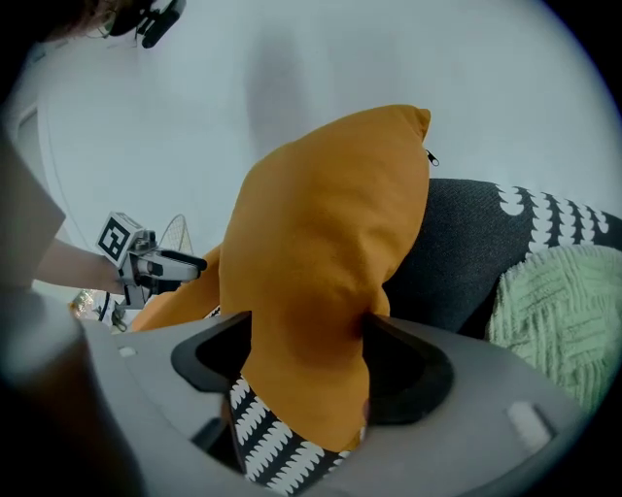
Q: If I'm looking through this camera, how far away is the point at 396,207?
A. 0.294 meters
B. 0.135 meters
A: B. 0.135 meters
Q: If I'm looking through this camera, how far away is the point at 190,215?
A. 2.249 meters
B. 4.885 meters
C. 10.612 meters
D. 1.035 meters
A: D. 1.035 meters
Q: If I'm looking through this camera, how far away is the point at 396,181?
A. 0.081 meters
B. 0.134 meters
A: B. 0.134 meters
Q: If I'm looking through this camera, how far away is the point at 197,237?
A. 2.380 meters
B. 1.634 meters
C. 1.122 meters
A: C. 1.122 meters
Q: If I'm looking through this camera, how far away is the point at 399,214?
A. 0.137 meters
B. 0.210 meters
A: A. 0.137 meters
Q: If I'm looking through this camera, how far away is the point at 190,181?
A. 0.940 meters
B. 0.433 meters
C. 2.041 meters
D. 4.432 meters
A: A. 0.940 meters
